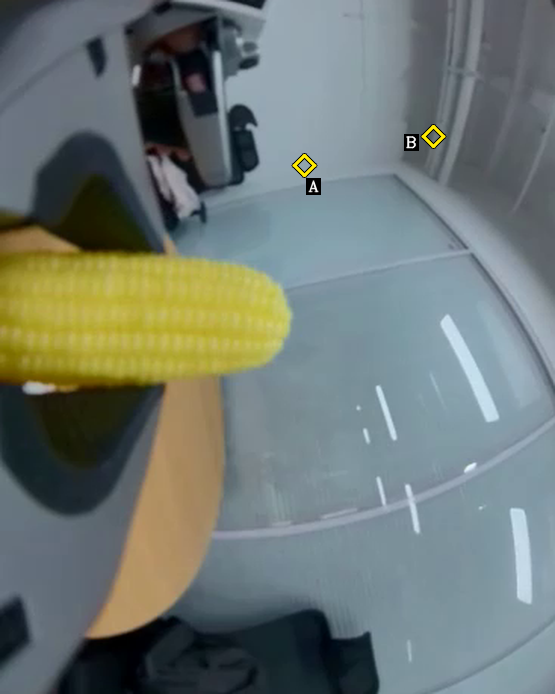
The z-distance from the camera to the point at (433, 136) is 130 cm.
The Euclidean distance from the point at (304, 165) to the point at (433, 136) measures 126 cm.
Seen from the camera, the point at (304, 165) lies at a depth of 163 cm.
